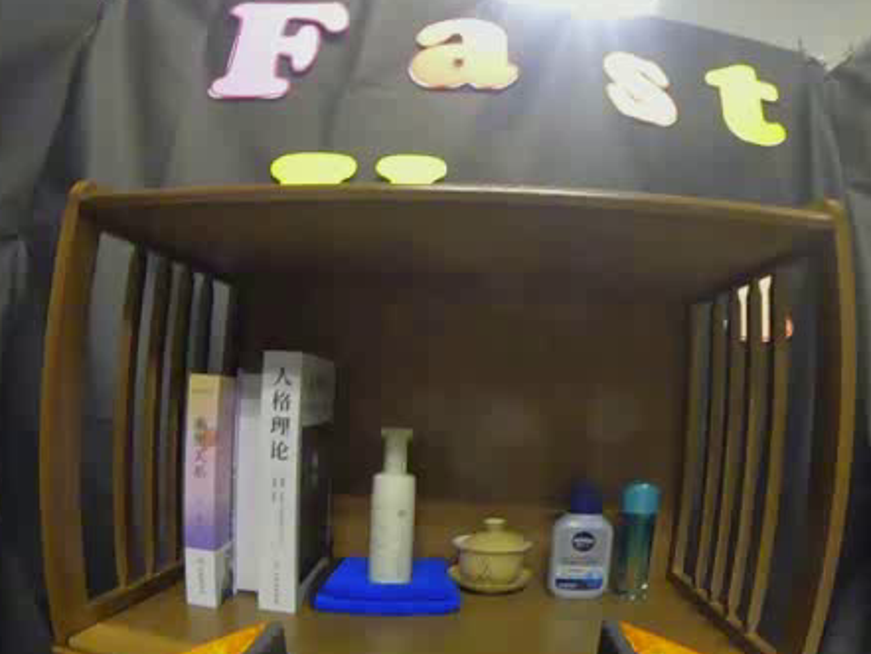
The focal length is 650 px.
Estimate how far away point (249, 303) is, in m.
0.748
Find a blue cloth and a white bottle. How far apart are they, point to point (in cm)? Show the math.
Blue cloth: pixel (352, 595), depth: about 56.1 cm
White bottle: pixel (395, 487), depth: about 62.7 cm
Offset in the image plane: about 11.3 cm
Depth offset = 62.7 - 56.1 = 6.6 cm
Total distance = sqrt(offset in the image plane^2 + depth offset^2) = sqrt(11.3^2 + 6.6^2) = 13.1 cm
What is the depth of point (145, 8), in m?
1.109
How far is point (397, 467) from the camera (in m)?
0.639
